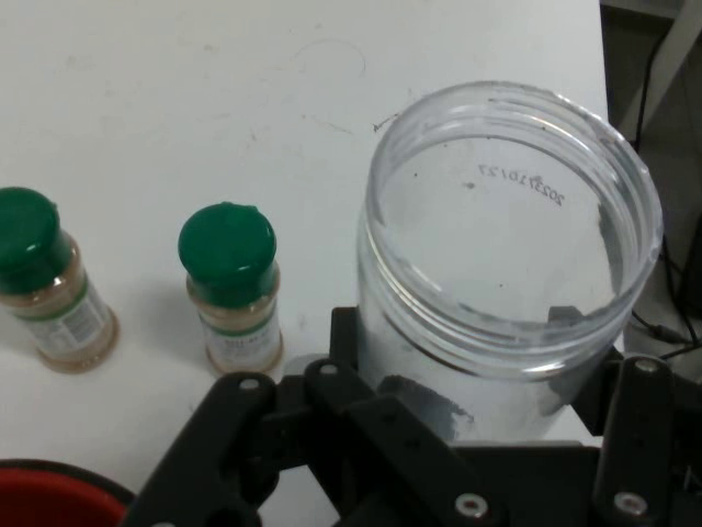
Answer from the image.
Distance to pixel <279, 422> exceeds distance to pixel <439, 479> by how much?
[A] 17 millimeters
[B] 36 millimeters
[C] 8 millimeters
[D] 74 millimeters
[B] 36 millimeters
i need the depth for pixel <465, 55>
[A] 450 millimeters
[B] 977 millimeters
[A] 450 millimeters
Distance from camera: which is greater, pixel <590, 471> or pixel <270, 170>?
[A] pixel <590, 471>
[B] pixel <270, 170>
[B] pixel <270, 170>
Please report the distance between the lens and pixel <106, 111>.
[A] 406 millimeters
[B] 233 millimeters
[A] 406 millimeters
